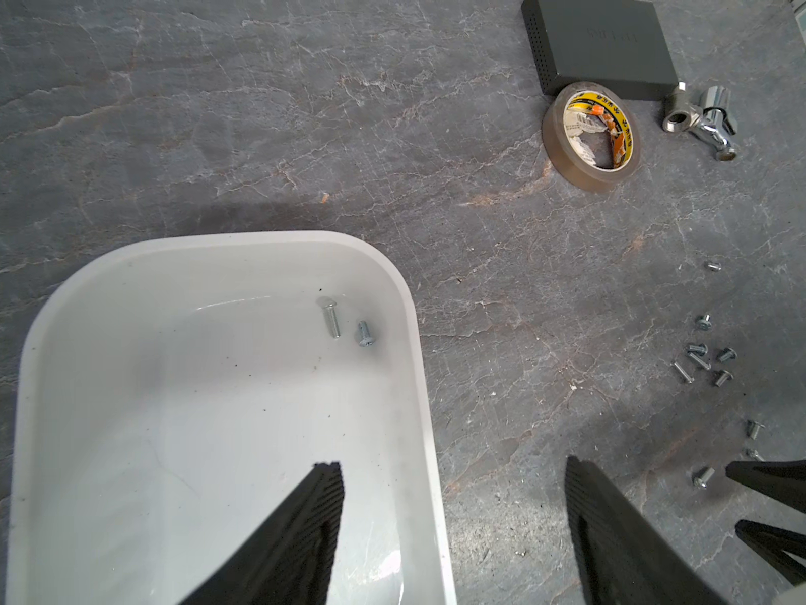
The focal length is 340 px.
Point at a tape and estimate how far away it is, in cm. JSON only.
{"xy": [587, 108], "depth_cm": 33.2}
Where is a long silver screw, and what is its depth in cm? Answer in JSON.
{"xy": [328, 307], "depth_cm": 23.1}
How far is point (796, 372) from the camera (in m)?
0.36
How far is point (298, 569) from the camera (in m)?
0.07
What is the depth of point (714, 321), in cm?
33.9
